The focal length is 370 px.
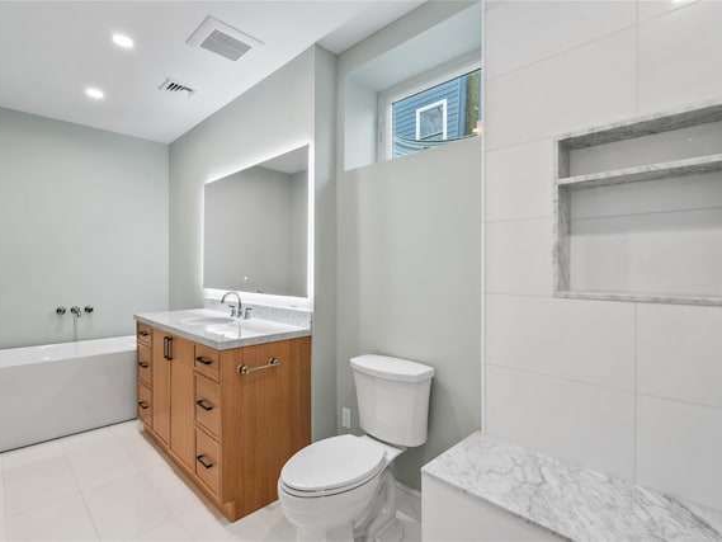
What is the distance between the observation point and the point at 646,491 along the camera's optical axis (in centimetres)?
111

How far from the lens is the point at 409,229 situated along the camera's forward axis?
6.36 ft

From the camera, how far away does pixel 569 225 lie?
134 centimetres

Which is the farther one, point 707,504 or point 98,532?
point 98,532

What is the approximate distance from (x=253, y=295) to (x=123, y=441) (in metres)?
1.40

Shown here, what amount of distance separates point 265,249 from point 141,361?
1.32m

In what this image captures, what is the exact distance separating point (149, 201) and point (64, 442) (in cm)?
223

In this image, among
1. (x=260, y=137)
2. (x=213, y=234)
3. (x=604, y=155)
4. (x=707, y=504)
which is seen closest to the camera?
(x=707, y=504)

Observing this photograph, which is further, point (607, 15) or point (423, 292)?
point (423, 292)

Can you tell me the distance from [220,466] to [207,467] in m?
0.19

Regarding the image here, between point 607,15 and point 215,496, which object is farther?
point 215,496

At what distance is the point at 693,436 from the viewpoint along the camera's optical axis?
1.05 meters

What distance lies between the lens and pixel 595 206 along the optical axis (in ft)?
4.21

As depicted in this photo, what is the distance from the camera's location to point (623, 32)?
1.17 meters

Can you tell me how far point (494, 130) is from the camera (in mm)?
1473

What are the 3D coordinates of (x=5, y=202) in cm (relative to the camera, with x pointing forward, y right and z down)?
(306, -291, -56)

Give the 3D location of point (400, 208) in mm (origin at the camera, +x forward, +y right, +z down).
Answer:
(1973, 212, -334)

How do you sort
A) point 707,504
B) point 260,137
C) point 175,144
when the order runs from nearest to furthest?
point 707,504
point 260,137
point 175,144

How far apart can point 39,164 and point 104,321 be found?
1467 millimetres

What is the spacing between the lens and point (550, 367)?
1.33m

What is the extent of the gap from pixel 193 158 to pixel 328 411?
8.68ft

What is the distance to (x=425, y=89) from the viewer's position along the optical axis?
2189mm

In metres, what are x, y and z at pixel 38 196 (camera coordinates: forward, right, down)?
(3.21, -2.76, -0.64)
